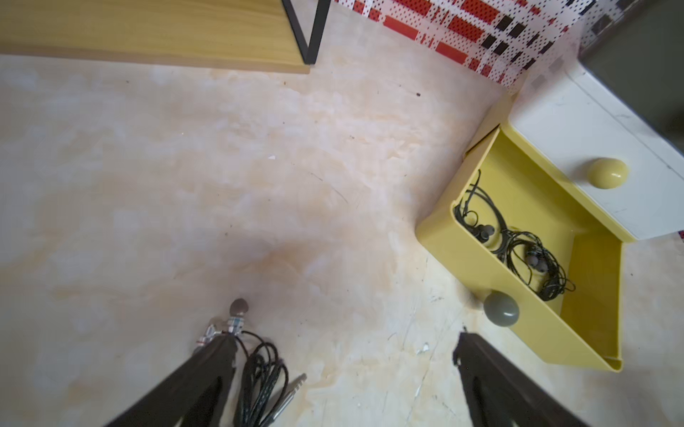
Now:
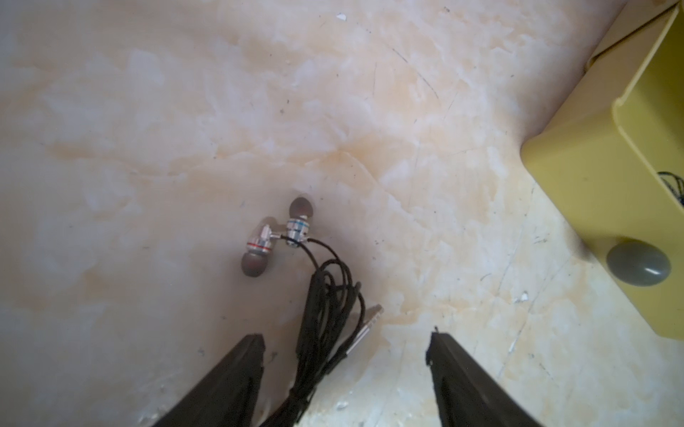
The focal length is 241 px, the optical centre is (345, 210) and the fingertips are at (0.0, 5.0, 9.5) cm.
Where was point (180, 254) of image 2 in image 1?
[145, 357]
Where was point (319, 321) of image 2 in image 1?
[252, 394]
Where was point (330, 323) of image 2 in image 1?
[262, 391]
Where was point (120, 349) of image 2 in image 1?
out of view
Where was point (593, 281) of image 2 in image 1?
[484, 325]
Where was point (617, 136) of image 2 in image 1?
[457, 226]
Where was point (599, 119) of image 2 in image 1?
[446, 215]
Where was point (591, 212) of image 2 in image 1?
[467, 273]
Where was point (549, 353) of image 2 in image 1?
[450, 392]
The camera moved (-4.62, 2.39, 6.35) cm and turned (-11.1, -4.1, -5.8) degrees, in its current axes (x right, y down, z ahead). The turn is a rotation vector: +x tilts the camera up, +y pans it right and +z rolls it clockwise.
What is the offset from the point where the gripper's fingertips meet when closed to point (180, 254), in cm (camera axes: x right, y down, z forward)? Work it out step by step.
Match in image 1: (145, 357)
Lens distortion: small, but non-square pixels can throw off triangulation
Depth by eye ≈ 11.2 cm
Right of the camera = (x − centre x) × depth / focal length = (180 − 345) × 11.2 / 241 = -7.7 cm
Down from the camera = (y − centre y) × depth / focal length = (254 − 210) × 11.2 / 241 = 2.0 cm
Offset = (right, down, depth) − fingertips = (-7.7, 2.0, 11.2) − (0.0, 5.0, 9.5) = (-7.7, -3.0, 1.7) cm
Between the fingers? no
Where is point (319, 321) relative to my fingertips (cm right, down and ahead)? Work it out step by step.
Match in image 1: (252, 394)
Lens distortion: small
Corrected for the turn = (252, 394) rotated by (11.1, 4.1, 5.8) degrees = (267, 318)
Parallax in x = 267 − 319 = -52 px
Pixels from centre = 267 − 345 = -78 px
Depth = (focal length × move right − pixels from centre × move ahead) / parallax = (241 × (-4.62) − (-78) × 6.35) / (-52) = (-1113.42 − (-495.3)) / (-52) = -618.12 / (-52) = 11.9 cm
Right of the camera ≈ -1.3 cm
Down from the camera ≈ 5.1 cm
Offset = (right, down, depth) − fingertips = (-1.3, 5.1, 11.9) − (0.0, 5.0, 9.5) = (-1.3, 0.1, 2.4) cm
Between the fingers? no
